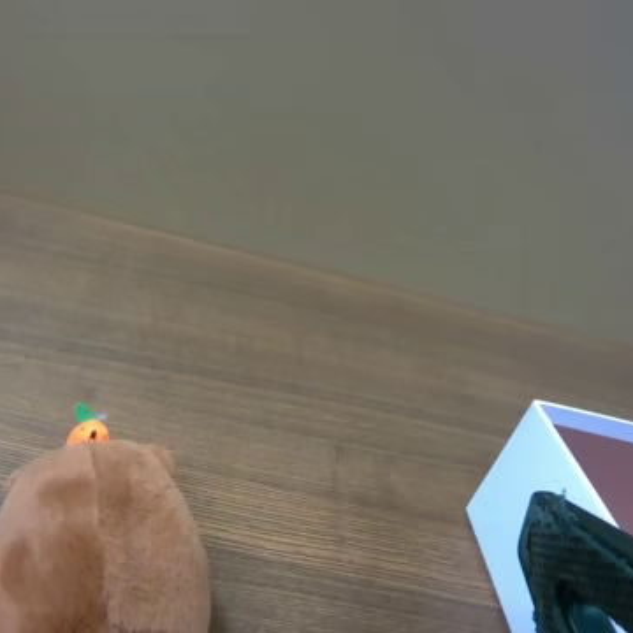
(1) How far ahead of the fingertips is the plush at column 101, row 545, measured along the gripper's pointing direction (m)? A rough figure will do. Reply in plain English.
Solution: The remaining forward travel before the fingers are even with the plush at column 101, row 545 is 0.07 m.
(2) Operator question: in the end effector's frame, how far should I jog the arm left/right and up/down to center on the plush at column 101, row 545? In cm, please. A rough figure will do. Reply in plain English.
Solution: In the gripper's frame, pointing the fingers straight at the plush at column 101, row 545 calls for a shift of 5 cm to the left and 8 cm down.
